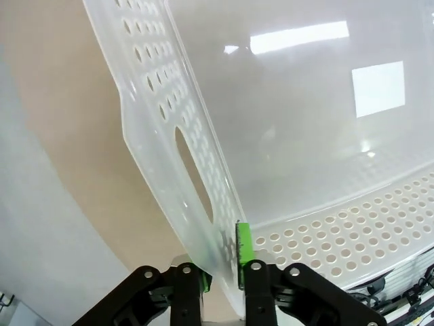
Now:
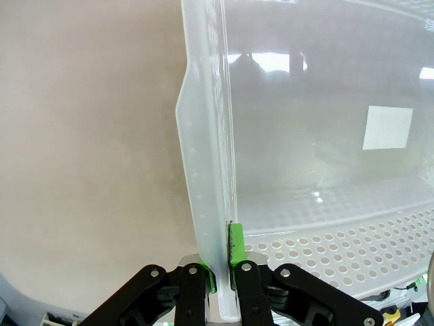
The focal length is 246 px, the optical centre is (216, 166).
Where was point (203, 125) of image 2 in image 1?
moved
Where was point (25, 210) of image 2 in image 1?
[300, 176]
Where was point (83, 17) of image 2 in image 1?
out of view
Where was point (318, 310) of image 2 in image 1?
on the gripper
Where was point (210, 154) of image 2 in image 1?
moved
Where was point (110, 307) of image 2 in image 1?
on the gripper
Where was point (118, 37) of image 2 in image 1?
out of view
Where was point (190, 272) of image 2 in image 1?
on the gripper
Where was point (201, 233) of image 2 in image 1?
moved
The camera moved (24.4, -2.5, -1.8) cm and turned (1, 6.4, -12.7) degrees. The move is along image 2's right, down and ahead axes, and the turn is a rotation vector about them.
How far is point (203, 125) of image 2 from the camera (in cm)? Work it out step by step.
In image 1: it moved, so can't triangulate
Depth ≈ 8.5 cm
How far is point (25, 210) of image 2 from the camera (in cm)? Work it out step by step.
In image 1: (300, 176)
Lens distortion: too large to triangulate
Depth ≈ 20.3 cm
